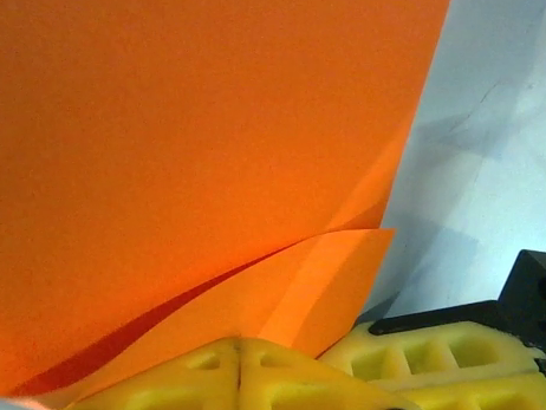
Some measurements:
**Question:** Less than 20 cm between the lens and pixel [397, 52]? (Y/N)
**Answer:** Y

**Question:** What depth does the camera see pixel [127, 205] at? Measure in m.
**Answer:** 0.061

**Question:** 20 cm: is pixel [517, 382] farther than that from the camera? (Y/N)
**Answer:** N

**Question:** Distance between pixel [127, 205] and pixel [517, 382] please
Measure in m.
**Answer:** 0.093

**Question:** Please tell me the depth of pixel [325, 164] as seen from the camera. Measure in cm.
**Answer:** 9.4

